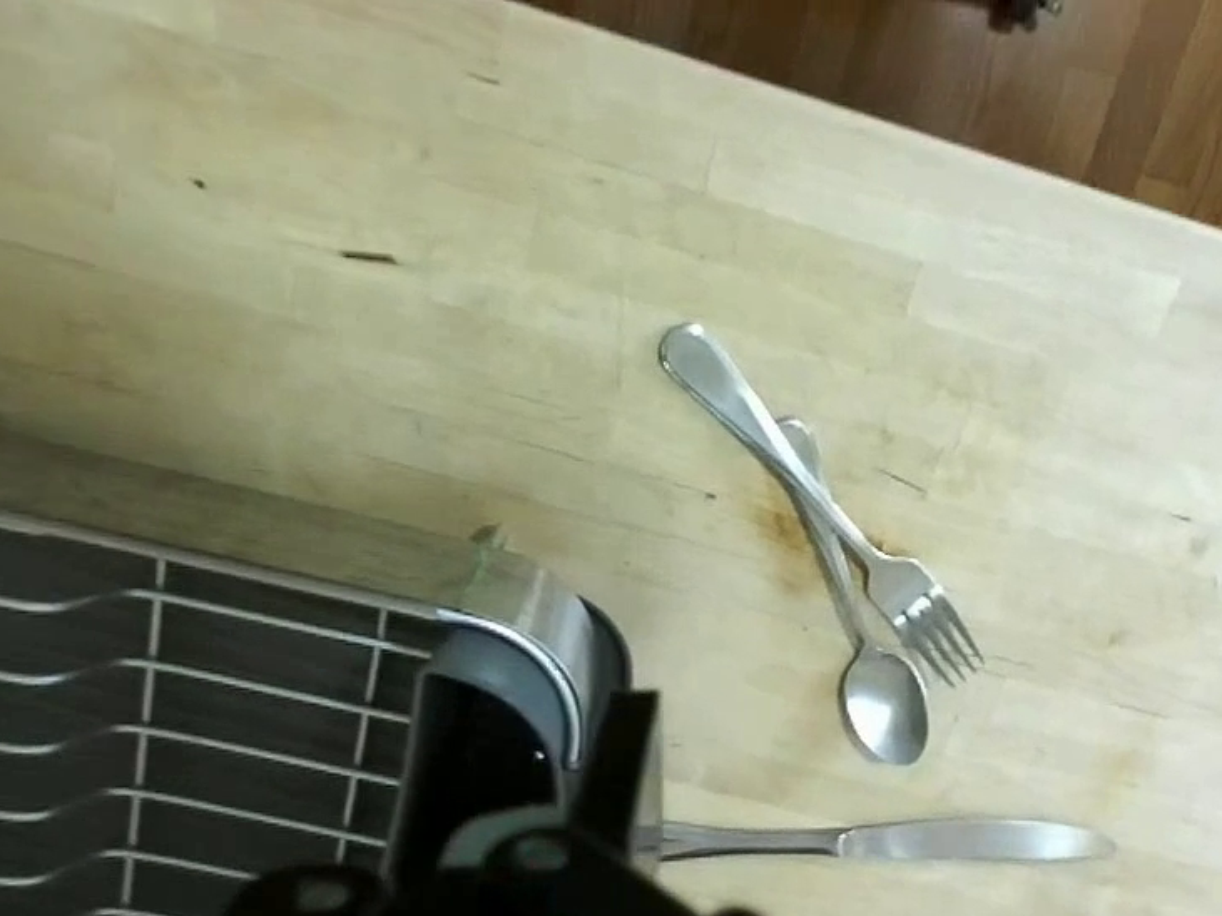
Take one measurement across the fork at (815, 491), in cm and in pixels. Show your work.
True size ≈ 20.0 cm
Edges: (674, 328), (970, 670)
Apparent size = √((970 − 674)² + (670 − 328)²) = 452 px
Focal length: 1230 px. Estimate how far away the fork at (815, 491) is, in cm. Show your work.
Distance = focal length × true size / apparent size = 1230 × 20.0 / 452 = 54.4 cm
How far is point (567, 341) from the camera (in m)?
0.495
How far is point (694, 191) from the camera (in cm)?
47.4
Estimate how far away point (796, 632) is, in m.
0.547
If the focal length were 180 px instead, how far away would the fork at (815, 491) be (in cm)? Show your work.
Distance = focal length × true size / apparent size = 180 × 20.0 / 452 = 8.0 cm
